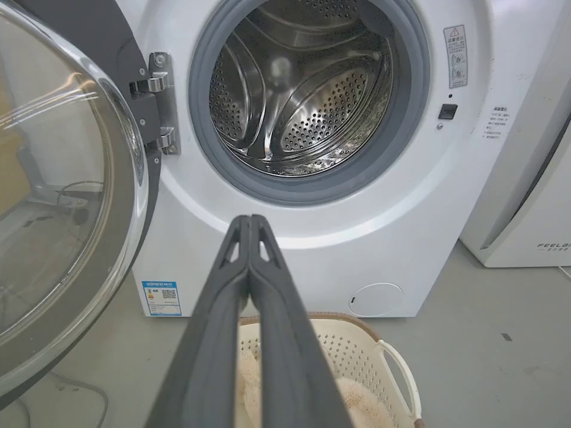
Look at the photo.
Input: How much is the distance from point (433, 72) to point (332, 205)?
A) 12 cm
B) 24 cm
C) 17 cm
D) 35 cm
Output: B) 24 cm
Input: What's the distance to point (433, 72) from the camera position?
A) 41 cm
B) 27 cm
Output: A) 41 cm
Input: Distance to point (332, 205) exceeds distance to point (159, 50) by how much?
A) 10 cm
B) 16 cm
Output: B) 16 cm
